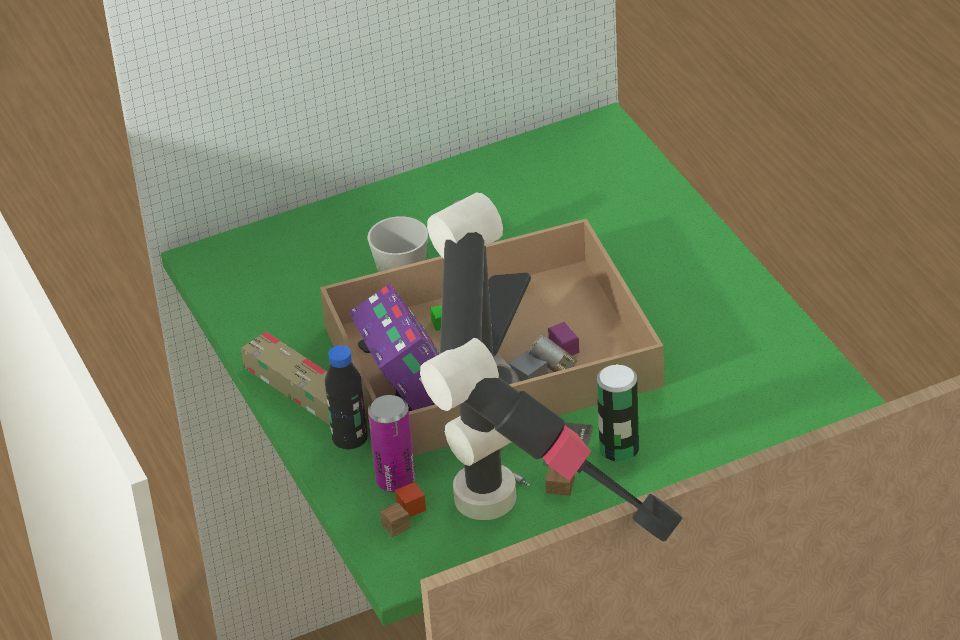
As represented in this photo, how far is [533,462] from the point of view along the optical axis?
141.10 inches

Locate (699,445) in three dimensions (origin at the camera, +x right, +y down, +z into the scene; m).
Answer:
(0.294, 0.168, 3.590)

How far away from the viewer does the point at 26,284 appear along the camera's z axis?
3.352 meters

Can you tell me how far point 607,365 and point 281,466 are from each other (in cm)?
90.7

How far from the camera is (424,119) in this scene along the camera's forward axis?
406.4cm

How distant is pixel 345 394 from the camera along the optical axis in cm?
355.9

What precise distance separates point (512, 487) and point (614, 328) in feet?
1.225

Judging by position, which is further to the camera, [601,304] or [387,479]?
[601,304]

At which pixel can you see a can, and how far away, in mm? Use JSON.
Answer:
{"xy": [618, 413], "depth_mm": 3512}

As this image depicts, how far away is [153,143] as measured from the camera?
3.869 metres

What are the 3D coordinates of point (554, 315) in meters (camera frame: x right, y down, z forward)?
(0.106, -0.006, 3.805)

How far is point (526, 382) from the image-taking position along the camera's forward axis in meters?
3.594

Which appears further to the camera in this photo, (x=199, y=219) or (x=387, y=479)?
(x=199, y=219)

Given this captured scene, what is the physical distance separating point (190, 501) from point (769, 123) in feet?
5.125

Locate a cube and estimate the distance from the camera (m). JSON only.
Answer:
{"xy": [395, 519], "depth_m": 3.478}

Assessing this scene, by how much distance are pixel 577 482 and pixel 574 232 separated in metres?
0.457

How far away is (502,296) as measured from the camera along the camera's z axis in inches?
145.67

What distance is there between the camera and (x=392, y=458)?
11.515ft

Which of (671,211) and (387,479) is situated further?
(671,211)
